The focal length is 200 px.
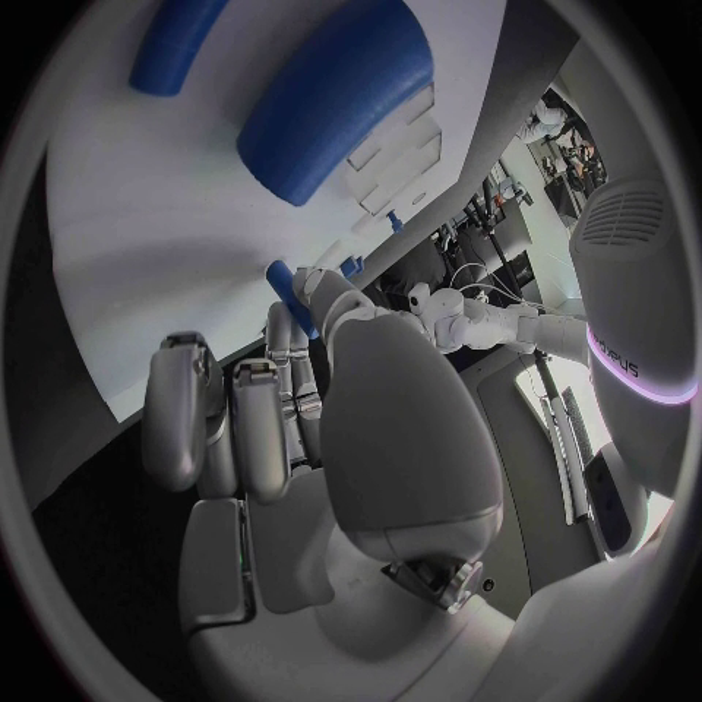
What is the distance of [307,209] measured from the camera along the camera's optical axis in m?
0.120

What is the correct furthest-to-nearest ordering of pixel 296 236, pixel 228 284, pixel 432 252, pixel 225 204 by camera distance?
pixel 432 252 → pixel 296 236 → pixel 228 284 → pixel 225 204

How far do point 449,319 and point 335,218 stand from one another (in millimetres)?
306

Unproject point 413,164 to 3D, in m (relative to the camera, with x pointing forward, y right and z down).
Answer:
(0.109, 0.046, -0.104)

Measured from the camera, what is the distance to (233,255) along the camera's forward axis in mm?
93

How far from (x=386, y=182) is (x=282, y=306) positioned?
0.317 ft

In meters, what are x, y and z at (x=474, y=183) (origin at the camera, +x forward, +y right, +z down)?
(0.352, 0.310, -0.326)

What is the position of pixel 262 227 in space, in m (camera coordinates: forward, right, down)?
(0.099, -0.049, -0.057)

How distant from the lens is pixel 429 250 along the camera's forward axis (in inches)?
52.85

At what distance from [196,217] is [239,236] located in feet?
0.091

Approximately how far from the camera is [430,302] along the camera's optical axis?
0.384m

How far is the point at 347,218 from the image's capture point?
16.9 cm

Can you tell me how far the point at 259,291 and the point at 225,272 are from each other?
6.0cm

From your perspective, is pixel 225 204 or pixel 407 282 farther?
pixel 407 282

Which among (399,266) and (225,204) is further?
(399,266)

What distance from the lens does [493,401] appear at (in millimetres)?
2127

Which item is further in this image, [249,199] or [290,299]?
[290,299]

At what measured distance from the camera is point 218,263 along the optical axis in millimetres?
86

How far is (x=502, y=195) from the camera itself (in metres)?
1.125

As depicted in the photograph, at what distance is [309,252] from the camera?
0.175 metres

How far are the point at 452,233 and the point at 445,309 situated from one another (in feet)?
4.186

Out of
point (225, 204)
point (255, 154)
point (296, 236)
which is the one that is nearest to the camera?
point (255, 154)

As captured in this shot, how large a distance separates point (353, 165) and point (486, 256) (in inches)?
66.84
